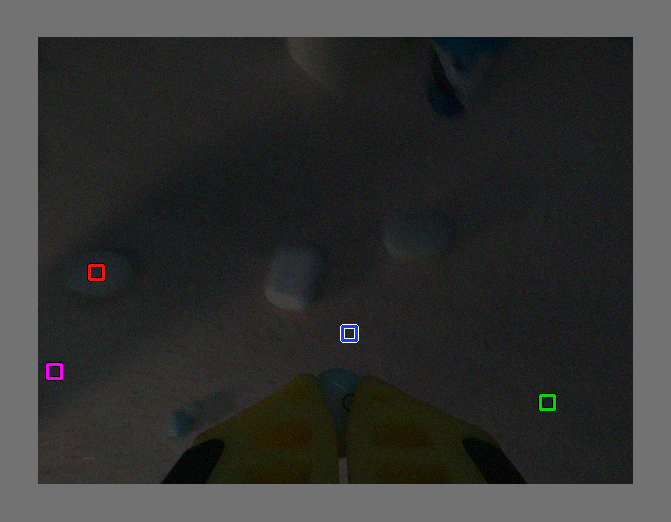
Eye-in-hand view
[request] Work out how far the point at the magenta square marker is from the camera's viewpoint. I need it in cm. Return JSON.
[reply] {"result_cm": 32.3}
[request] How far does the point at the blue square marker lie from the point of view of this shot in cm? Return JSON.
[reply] {"result_cm": 31.4}
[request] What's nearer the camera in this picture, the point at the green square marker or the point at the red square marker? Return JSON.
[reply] {"result": "point at the green square marker"}
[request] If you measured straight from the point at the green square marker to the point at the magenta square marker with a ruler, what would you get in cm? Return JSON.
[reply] {"result_cm": 41.9}
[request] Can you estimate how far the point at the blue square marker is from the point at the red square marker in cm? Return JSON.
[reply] {"result_cm": 23.9}
